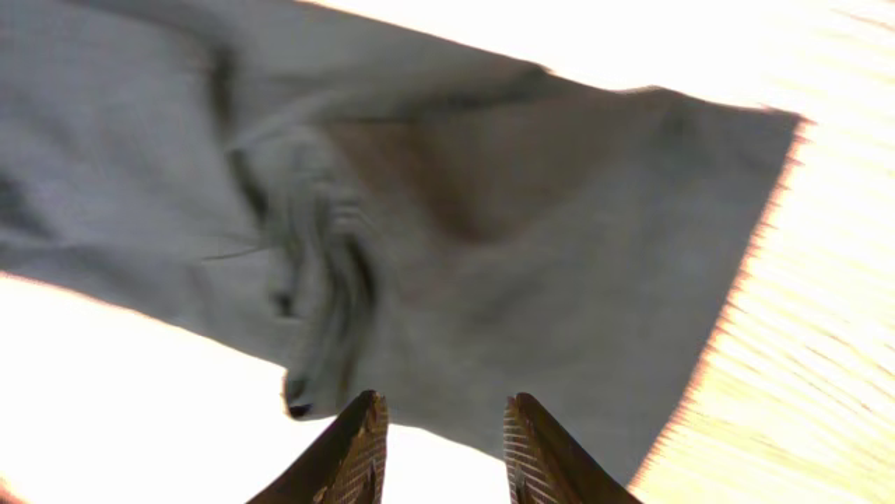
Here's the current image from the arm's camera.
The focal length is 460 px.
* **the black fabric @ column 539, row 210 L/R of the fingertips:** right
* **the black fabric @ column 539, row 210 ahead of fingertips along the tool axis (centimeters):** 11.5
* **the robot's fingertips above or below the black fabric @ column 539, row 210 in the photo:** below
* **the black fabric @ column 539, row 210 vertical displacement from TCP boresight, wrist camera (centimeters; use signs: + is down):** -0.5
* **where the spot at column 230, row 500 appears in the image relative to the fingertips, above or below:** below
